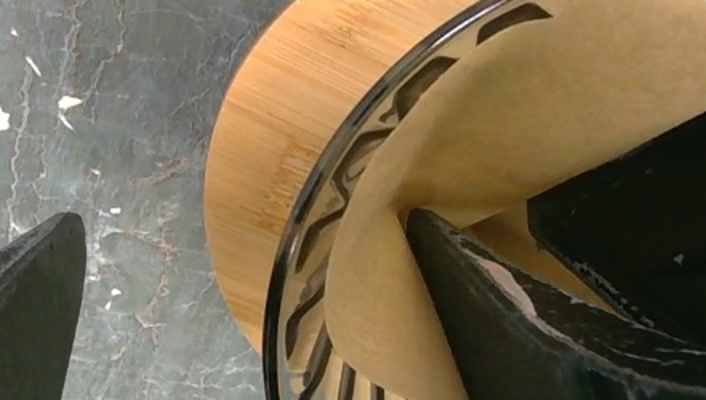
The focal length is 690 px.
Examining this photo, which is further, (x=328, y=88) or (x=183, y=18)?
(x=183, y=18)

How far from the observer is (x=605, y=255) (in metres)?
0.133

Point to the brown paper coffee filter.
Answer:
[554, 88]

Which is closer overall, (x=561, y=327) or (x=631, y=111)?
(x=561, y=327)

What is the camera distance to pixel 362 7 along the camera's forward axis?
14.4 cm

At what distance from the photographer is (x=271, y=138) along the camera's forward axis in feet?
0.493

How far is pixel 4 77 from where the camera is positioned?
22.4 centimetres

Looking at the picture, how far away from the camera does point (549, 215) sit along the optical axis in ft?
0.475

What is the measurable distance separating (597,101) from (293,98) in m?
0.061

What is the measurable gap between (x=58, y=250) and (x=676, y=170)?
0.107 meters

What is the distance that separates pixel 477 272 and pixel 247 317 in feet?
0.224

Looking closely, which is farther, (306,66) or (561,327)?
(306,66)

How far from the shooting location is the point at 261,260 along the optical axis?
0.157m

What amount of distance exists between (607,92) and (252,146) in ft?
0.235

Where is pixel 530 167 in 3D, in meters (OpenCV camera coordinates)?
(0.033, -0.007, 0.137)

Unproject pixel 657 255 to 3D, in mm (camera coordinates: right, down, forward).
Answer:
(50, 9, 125)

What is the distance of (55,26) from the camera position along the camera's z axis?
22.3 cm

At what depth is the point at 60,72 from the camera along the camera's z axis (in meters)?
0.227
